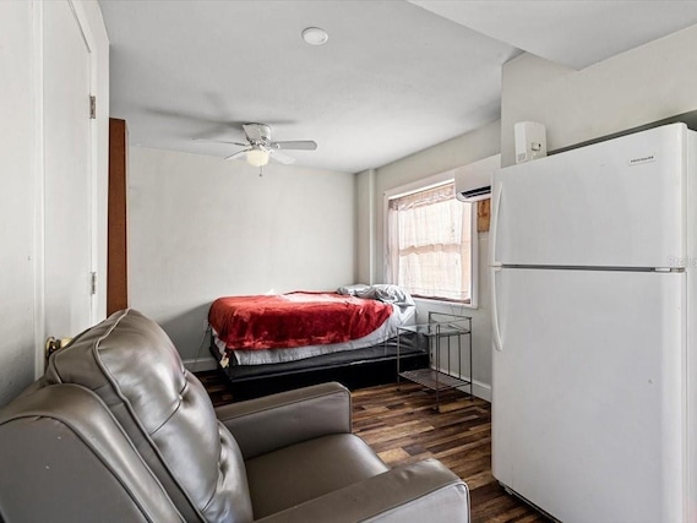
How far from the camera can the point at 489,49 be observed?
7.23 feet

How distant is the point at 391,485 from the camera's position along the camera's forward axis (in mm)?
917

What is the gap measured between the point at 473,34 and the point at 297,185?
3.09m

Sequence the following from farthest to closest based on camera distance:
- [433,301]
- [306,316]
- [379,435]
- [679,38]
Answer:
[433,301], [306,316], [379,435], [679,38]

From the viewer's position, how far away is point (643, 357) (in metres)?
1.40

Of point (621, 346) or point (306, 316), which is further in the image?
point (306, 316)

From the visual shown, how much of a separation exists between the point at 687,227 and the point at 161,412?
1713 mm

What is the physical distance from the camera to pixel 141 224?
3977mm

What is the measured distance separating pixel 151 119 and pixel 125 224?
1.58 metres

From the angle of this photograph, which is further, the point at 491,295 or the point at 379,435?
the point at 379,435

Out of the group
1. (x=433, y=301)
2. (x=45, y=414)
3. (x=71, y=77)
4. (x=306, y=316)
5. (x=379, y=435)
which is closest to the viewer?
(x=45, y=414)

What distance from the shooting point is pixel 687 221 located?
134 cm

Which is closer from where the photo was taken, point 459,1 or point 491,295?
point 459,1

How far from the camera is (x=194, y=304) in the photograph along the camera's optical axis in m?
4.23

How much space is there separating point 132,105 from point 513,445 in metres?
3.43

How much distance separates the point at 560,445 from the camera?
167cm

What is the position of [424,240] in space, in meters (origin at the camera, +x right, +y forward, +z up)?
(0.82, 4.14, 0.23)

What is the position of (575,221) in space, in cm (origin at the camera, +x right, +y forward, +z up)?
(94, 160, 17)

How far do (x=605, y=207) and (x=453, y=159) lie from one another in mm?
2318

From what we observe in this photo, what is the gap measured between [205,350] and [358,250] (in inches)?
92.1

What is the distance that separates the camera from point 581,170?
62.1 inches

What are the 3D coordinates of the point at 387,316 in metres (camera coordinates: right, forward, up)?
(0.39, 3.78, -0.55)

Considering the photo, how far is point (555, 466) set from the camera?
1686 millimetres
